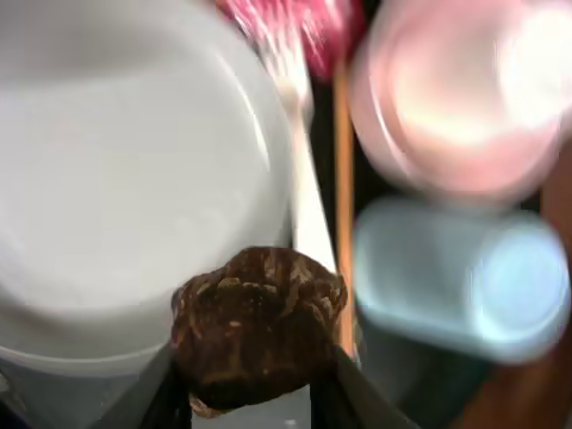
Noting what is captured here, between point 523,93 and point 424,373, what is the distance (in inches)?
6.86

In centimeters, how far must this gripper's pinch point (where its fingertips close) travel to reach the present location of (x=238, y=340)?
2.4

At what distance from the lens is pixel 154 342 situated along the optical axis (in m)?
0.19

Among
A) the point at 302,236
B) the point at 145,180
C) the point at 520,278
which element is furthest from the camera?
the point at 302,236

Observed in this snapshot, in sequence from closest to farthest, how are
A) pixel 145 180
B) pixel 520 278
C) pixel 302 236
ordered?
pixel 520 278 → pixel 145 180 → pixel 302 236

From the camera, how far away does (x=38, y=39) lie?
174mm

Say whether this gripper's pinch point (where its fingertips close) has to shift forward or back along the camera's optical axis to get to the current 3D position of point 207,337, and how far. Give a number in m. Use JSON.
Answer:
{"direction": "back", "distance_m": 0.021}

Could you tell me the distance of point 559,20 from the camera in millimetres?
168

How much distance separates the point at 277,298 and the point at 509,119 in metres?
0.17

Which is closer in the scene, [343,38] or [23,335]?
[23,335]

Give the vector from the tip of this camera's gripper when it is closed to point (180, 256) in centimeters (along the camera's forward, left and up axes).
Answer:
(10.8, 4.8, 1.1)

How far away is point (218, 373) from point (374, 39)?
0.647ft

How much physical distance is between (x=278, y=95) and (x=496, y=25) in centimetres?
10.6

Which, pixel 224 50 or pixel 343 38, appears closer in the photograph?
pixel 224 50

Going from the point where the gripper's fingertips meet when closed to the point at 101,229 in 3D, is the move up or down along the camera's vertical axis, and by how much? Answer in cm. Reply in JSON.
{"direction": "up", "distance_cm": 2.6}

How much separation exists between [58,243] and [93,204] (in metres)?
0.03

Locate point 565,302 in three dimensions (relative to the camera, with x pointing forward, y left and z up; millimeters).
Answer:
(178, -122, -39)

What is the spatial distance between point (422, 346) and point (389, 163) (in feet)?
0.40

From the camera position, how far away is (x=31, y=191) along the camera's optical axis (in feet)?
0.58

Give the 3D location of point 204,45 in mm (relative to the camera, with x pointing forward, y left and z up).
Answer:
(198, 43, 88)

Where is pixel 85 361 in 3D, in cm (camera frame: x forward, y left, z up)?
(18.3, 9.9, -7.3)

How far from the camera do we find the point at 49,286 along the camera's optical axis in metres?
0.18

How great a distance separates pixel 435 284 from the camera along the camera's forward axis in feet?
0.58

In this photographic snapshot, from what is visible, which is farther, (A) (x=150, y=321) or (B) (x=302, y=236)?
(B) (x=302, y=236)

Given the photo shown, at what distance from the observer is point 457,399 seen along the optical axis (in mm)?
250

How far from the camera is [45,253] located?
180 mm

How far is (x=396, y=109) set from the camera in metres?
0.21
